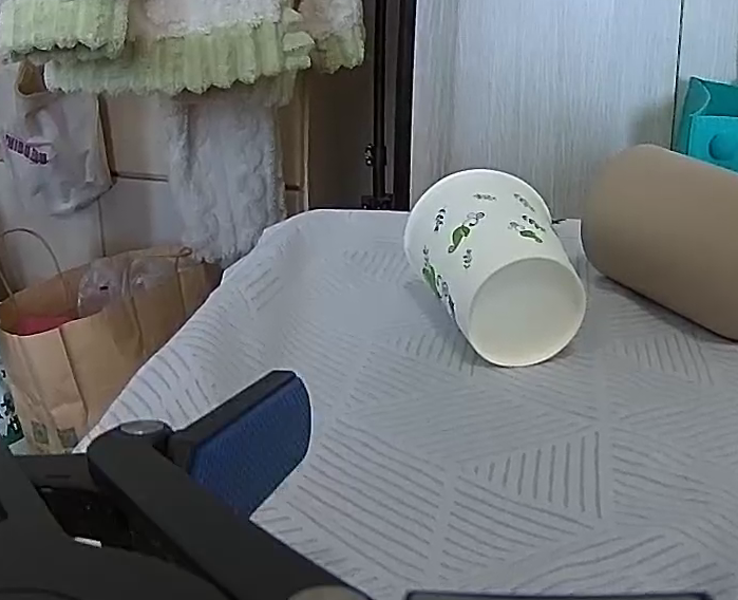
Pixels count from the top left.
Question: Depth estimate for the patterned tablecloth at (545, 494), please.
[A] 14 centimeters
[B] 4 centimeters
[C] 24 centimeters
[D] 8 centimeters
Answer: C

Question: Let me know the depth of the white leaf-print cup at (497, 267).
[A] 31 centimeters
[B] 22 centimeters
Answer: A

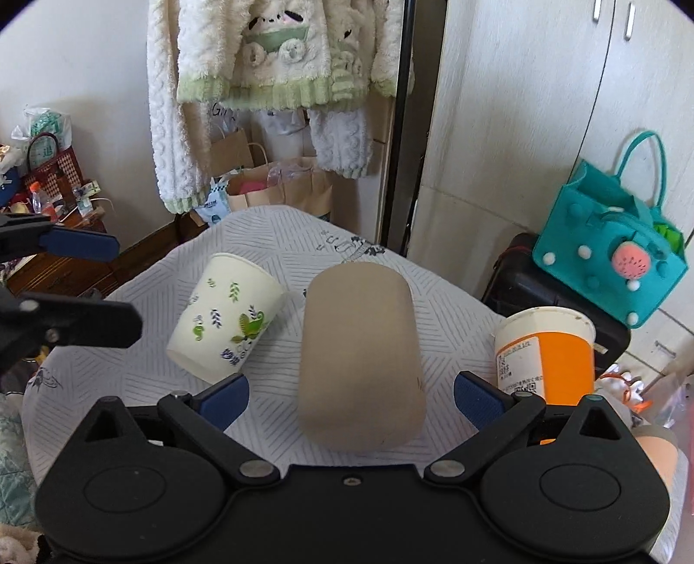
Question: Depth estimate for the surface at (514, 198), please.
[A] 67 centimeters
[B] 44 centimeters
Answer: A

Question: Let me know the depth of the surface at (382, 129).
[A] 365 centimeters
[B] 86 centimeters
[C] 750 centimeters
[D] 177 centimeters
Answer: B

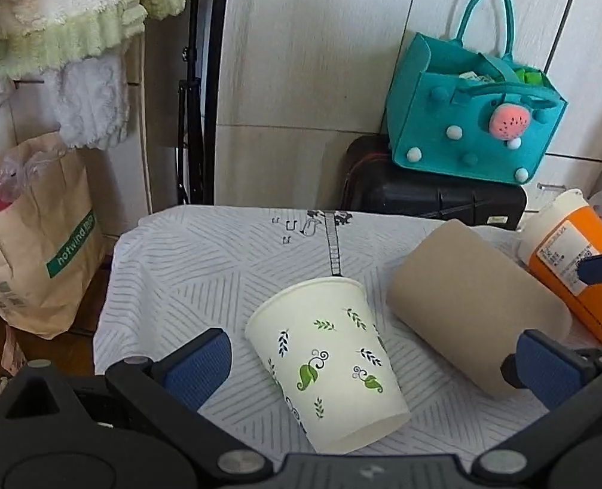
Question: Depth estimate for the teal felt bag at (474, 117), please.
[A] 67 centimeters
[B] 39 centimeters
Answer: A

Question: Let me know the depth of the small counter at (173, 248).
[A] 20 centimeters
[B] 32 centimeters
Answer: B

